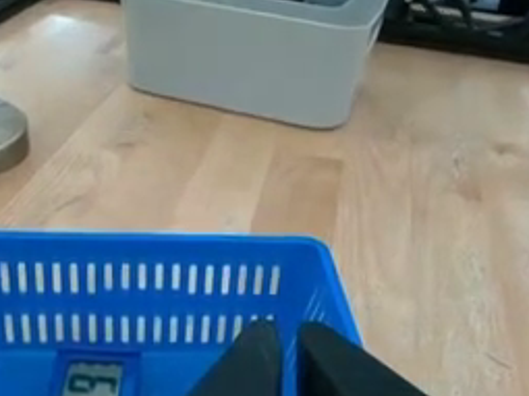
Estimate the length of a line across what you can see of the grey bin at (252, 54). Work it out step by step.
Real size ≈ 18.4 cm
Edge pixels: (125, 21), (366, 61)
Size in the image = √((366 − 125)² + (61 − 21)²) = 244 px
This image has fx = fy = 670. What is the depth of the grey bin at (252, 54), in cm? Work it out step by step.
Distance = focal length × real size / size in the image = 670 × 18.4 / 244 = 50.5 cm
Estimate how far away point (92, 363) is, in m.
0.29
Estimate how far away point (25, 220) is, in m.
0.38
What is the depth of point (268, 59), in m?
0.49
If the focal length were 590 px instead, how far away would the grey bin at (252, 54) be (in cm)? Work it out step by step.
Distance = focal length × real size / size in the image = 590 × 18.4 / 244 = 44.5 cm
